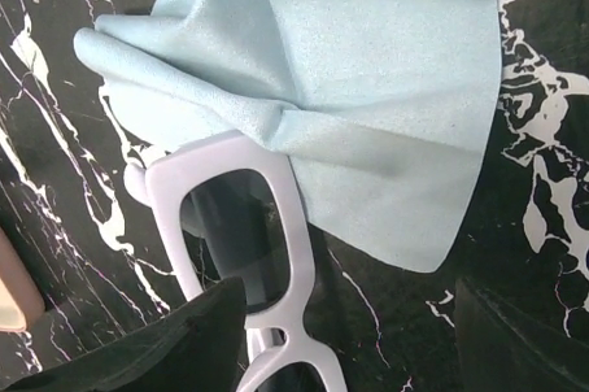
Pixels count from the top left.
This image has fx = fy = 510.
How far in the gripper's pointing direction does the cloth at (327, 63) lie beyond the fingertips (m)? 0.048
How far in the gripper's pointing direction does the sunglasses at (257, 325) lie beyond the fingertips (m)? 0.006
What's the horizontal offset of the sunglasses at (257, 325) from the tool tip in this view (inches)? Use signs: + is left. 1.3
